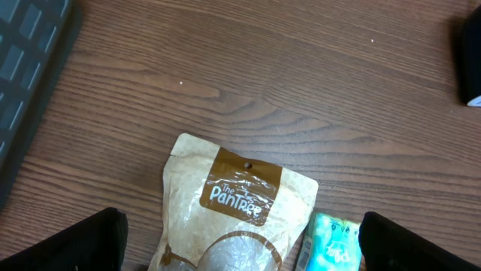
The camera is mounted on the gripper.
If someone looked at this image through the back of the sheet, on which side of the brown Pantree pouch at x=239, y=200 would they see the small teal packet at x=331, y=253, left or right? left
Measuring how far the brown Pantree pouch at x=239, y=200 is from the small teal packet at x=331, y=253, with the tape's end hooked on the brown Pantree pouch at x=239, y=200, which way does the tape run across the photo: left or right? right
